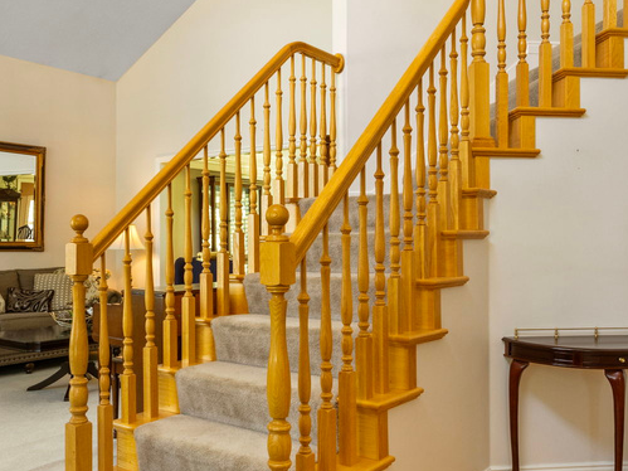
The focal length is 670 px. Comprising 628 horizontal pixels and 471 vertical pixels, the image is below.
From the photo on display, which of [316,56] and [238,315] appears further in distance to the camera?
[316,56]

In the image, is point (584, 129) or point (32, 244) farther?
point (32, 244)

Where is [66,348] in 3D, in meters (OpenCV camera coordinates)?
(-1.85, 0.84, 4.85)

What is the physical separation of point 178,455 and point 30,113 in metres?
5.31

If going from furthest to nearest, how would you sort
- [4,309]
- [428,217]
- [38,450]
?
[4,309] → [38,450] → [428,217]

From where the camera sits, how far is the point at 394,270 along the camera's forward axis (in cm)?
244

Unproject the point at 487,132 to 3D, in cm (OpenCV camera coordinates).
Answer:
(78, -46, 307)

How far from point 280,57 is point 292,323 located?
4.84 feet

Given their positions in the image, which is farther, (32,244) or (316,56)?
(32,244)

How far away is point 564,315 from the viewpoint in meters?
3.14

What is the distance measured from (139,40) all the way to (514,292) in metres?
5.47

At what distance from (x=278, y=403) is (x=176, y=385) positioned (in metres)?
1.05

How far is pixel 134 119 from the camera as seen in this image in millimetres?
7434

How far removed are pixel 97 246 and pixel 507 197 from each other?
1833 mm

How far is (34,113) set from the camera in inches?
264

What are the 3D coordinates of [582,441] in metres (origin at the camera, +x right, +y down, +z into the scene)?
(1.23, 0.95, 3.13)

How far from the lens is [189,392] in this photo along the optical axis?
2.71 m

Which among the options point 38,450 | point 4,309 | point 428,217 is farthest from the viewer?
point 4,309

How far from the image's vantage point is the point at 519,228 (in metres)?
3.12

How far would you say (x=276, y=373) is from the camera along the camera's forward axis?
184 centimetres

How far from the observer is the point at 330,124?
175 inches

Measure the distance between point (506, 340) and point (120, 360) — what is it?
1.88m

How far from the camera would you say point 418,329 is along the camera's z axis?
259 centimetres
